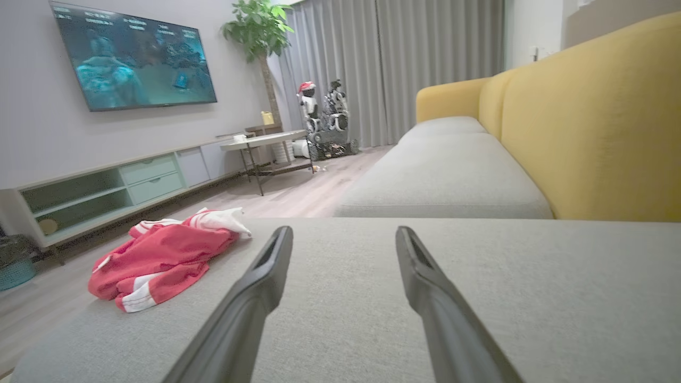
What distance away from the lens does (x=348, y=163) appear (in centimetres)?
298.9

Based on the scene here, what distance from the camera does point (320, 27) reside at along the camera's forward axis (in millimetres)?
3554

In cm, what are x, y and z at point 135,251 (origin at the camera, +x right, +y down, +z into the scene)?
(-32.5, 6.3, 40.8)

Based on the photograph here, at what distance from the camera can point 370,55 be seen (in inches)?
136.52

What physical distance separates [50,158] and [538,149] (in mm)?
2639

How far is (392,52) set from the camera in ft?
11.059

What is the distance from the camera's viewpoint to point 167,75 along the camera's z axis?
2318mm

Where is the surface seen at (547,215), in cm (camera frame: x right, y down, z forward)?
(47.9, 0.7, 59.9)

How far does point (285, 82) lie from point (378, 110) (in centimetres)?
150.2

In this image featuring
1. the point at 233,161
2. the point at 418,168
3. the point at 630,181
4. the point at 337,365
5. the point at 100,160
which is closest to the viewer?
the point at 337,365

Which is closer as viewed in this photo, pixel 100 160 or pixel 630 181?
pixel 630 181

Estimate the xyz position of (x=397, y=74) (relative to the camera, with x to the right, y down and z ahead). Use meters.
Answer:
(0.737, -1.818, 3.447)

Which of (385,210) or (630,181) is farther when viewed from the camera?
(385,210)

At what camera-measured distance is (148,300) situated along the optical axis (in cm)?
36.9

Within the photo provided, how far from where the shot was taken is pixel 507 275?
0.299m

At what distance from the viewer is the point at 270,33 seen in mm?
3063

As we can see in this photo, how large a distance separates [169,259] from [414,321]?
36.9cm

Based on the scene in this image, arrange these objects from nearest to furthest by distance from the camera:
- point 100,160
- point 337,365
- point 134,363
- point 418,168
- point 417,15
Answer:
point 337,365
point 134,363
point 418,168
point 100,160
point 417,15

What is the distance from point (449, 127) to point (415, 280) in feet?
6.778

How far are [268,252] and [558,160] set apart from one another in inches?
29.99

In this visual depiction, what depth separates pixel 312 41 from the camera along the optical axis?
144.14 inches

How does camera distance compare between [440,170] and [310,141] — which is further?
[310,141]

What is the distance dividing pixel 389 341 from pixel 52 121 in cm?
250.5
